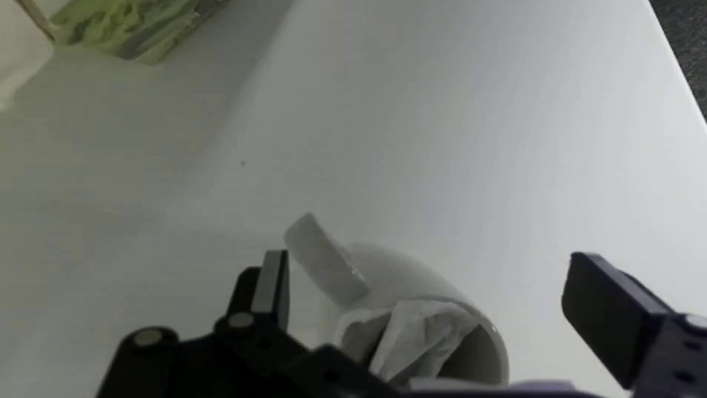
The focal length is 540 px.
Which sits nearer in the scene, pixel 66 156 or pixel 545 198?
pixel 66 156

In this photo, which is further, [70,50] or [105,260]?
[105,260]

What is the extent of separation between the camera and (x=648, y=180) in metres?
0.32

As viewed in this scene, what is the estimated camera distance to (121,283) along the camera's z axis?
0.29 metres

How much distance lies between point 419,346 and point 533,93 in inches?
6.88

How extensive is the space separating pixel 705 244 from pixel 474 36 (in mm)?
193

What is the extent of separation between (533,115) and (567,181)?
44 millimetres

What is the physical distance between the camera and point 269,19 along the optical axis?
0.898ft

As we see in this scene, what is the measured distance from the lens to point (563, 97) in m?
0.30

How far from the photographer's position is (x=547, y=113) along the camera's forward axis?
306 millimetres

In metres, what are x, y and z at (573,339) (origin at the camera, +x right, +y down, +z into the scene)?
(0.136, 0.087, 0.341)

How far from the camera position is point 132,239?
0.29 metres

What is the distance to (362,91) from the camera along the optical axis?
288 millimetres

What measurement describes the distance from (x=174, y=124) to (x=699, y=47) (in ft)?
5.19

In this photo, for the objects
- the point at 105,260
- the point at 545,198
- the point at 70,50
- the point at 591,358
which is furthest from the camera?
the point at 591,358

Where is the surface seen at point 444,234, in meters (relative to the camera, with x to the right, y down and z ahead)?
(0.052, 0.020, 0.312)

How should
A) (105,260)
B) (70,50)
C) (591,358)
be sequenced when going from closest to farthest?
(70,50) < (105,260) < (591,358)

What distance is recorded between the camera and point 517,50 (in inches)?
11.66

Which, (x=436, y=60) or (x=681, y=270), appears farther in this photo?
(x=681, y=270)

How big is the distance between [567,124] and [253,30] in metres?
0.18

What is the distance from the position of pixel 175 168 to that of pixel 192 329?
9.3 cm

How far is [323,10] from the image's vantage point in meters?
0.28

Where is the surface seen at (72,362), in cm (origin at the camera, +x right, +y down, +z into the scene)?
(-15.8, 9.2, 29.9)
